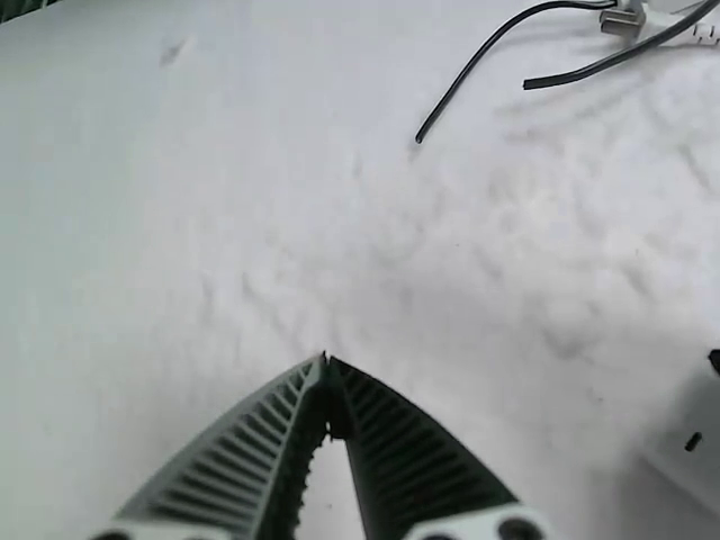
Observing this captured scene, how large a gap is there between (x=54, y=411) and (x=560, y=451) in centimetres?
22.4

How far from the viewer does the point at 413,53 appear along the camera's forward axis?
264mm

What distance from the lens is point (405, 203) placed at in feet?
0.752

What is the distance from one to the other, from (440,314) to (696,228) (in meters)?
0.098

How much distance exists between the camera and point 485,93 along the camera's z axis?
0.787ft

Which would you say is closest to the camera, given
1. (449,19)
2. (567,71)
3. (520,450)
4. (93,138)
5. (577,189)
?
(520,450)

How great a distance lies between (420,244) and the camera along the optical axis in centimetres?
21.8

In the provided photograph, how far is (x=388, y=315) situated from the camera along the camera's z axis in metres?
0.209

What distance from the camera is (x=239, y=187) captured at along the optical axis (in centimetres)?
26.4

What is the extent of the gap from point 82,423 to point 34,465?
0.096ft

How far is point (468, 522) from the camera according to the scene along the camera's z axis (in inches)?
2.94

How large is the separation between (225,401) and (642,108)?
0.699ft

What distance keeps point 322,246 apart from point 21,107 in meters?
0.278

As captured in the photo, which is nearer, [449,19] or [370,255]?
[370,255]

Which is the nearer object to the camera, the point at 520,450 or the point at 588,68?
the point at 520,450

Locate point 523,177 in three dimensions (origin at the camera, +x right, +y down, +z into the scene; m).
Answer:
(0.069, -0.040, 0.216)

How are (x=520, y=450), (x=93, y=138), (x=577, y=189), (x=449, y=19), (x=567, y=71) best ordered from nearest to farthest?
(x=520, y=450) < (x=577, y=189) < (x=567, y=71) < (x=449, y=19) < (x=93, y=138)

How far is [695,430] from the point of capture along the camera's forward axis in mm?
161

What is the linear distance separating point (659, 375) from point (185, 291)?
20.2cm

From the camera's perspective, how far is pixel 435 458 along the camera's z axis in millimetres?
92

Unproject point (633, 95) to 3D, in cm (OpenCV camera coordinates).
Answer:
(11.5, -7.5, 21.5)

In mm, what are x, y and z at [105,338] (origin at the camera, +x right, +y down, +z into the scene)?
(-126, 32, 251)

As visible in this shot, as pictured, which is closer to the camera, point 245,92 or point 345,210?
point 345,210
